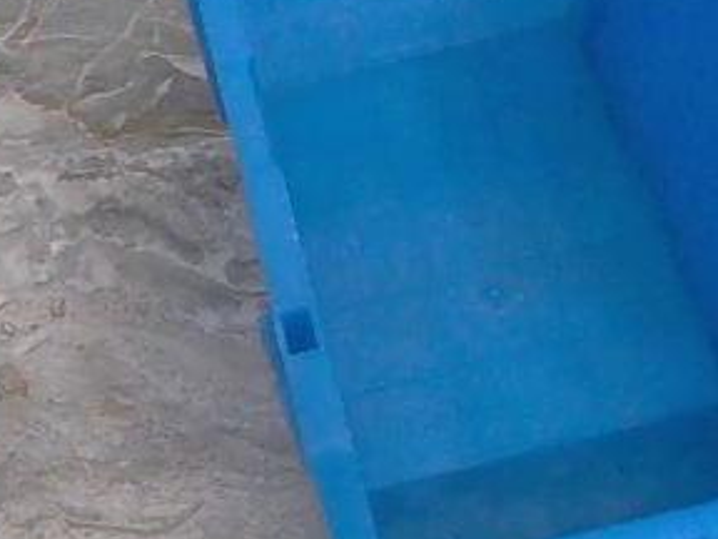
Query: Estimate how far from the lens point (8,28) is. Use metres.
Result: 0.43 m.
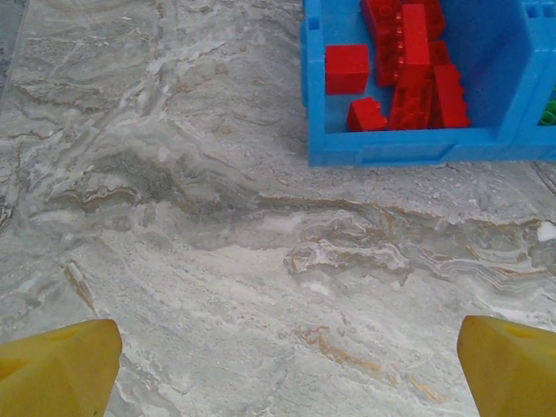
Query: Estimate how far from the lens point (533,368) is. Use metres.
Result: 0.07 m.
